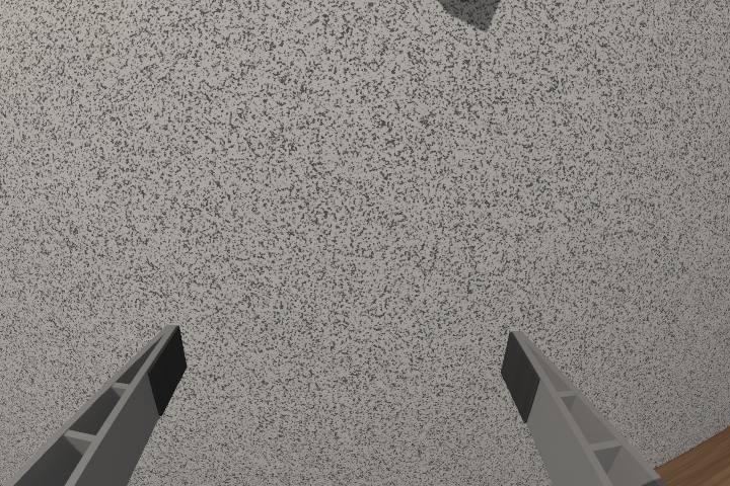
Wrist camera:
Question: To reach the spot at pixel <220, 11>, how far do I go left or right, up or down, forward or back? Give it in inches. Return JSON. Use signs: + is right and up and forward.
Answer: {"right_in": -2.6, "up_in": 4.3, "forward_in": 5.5}

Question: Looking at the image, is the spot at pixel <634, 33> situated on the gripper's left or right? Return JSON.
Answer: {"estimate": "right"}

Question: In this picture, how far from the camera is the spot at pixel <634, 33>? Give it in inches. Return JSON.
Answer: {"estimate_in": 8.4}

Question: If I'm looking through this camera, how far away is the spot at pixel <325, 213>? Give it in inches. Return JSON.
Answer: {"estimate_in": 9.7}

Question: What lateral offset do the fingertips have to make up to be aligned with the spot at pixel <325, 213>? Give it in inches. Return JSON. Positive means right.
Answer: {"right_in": -0.5}

